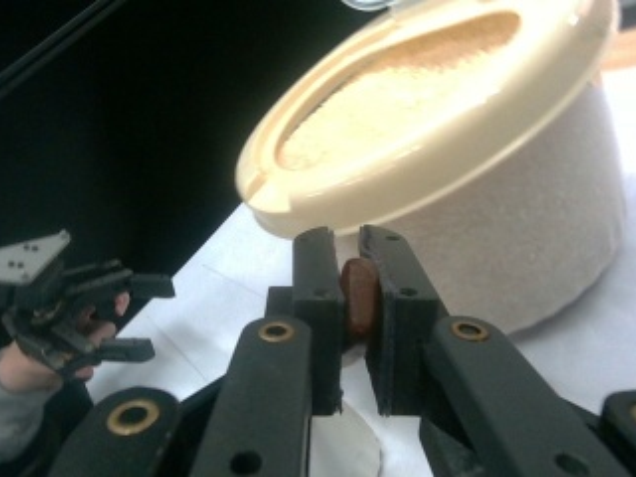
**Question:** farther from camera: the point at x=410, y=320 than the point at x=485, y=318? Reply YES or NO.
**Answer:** NO.

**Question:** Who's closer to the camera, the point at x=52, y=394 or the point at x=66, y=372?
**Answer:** The point at x=66, y=372.

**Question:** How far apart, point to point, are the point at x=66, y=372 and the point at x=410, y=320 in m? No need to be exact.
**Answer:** 0.35 metres.

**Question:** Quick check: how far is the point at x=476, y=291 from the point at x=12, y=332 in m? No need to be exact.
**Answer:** 0.36 metres.

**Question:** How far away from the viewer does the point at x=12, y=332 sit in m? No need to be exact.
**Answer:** 0.35 metres.

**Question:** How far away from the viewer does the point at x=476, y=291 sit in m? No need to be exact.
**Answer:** 0.21 metres.

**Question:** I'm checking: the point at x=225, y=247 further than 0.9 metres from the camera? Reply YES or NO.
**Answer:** NO.

